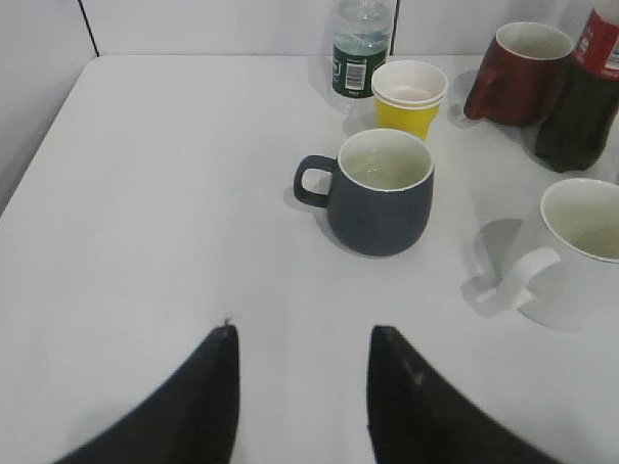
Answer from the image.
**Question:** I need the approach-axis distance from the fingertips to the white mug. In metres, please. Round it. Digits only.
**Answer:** 0.22

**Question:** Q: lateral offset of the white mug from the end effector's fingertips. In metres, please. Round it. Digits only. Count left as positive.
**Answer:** -0.18

